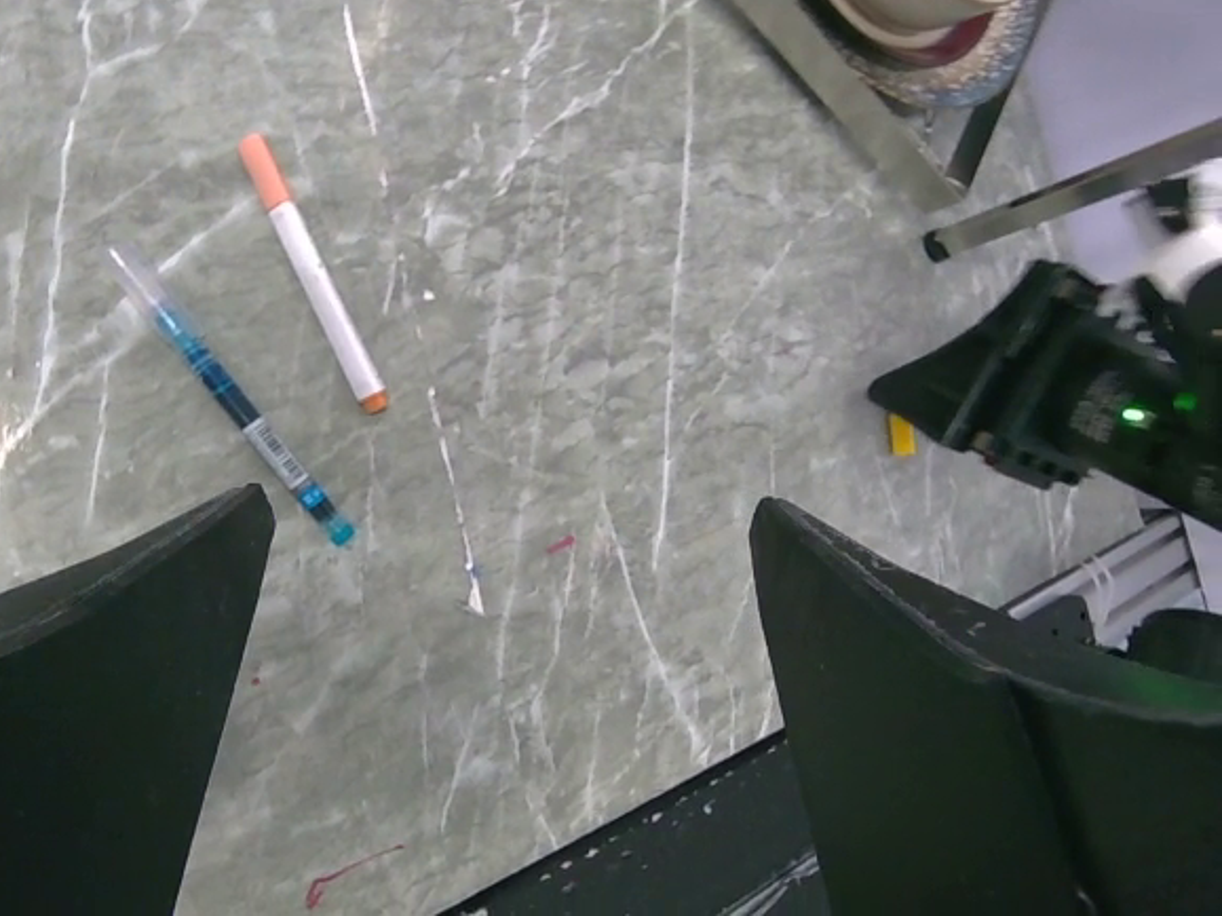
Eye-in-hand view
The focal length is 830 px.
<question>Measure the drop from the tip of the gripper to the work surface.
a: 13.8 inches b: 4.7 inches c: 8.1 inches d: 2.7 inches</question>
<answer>c</answer>
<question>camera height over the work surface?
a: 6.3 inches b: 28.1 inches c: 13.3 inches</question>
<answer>c</answer>
